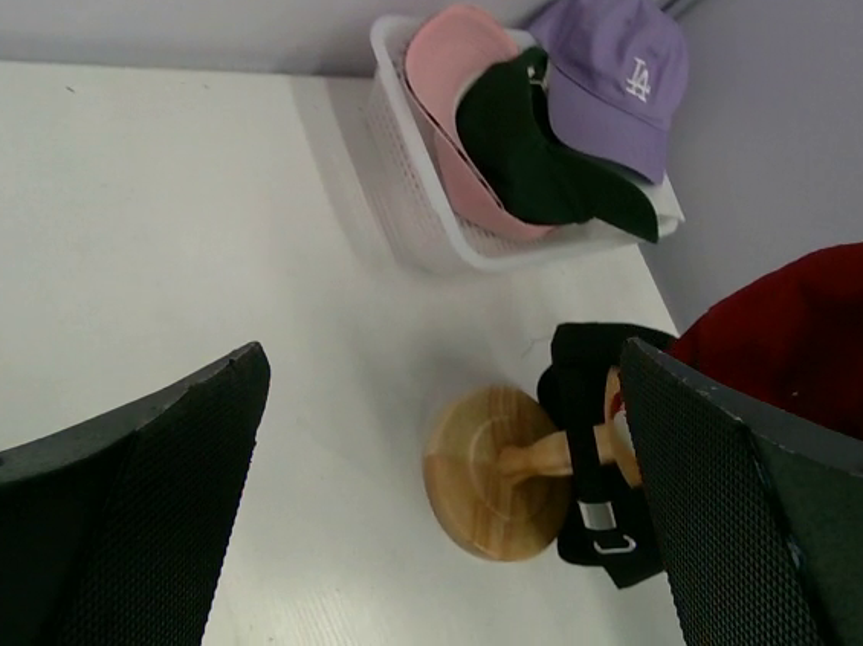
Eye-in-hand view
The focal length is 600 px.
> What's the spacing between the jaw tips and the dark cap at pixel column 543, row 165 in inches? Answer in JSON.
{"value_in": 17.6}
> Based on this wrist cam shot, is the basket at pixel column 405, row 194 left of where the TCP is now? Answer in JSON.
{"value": true}
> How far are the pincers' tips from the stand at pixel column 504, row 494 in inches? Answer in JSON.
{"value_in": 15.8}
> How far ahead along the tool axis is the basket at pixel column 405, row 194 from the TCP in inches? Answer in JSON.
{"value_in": 13.4}
